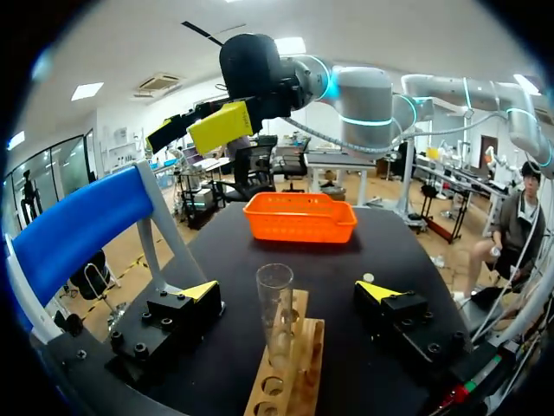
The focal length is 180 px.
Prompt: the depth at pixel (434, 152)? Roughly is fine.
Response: 312 centimeters

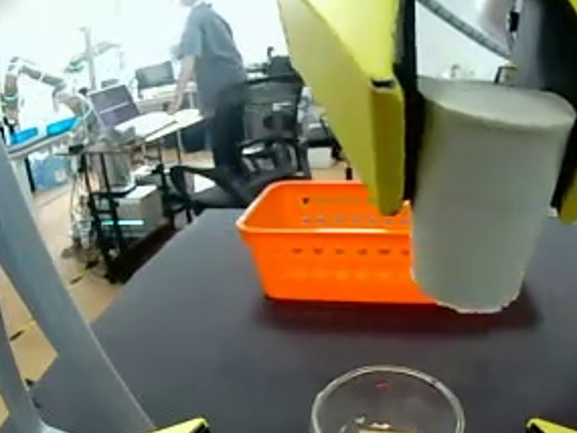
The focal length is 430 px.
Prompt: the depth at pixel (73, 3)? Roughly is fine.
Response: 479 centimeters

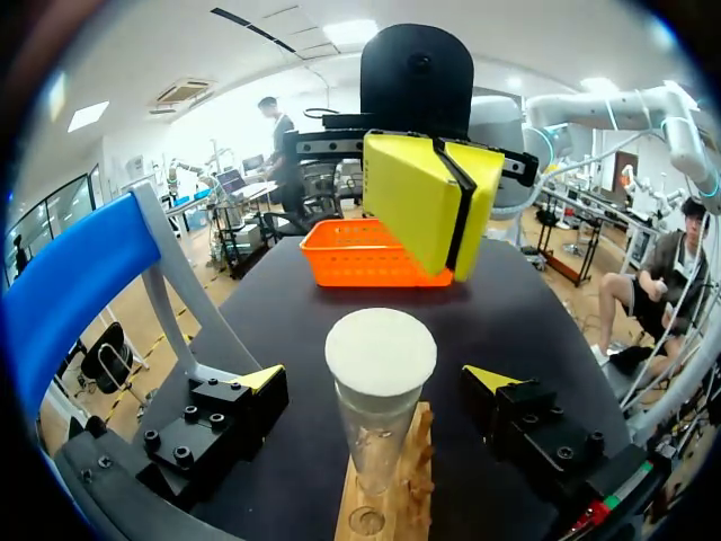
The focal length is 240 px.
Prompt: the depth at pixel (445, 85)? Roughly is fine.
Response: 10 centimeters

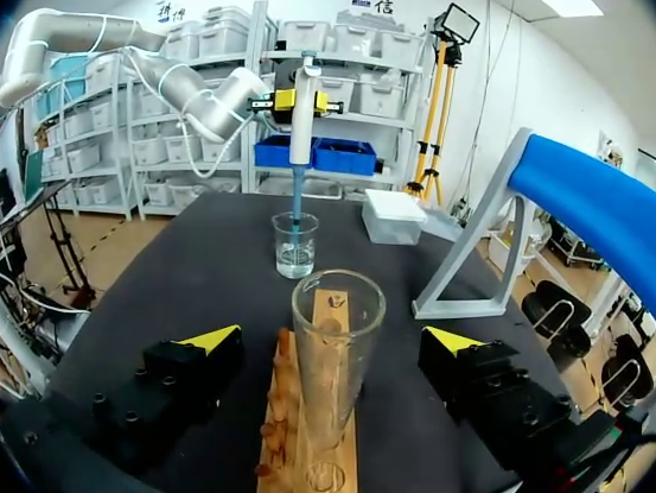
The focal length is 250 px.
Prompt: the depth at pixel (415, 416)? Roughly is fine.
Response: 20 centimeters

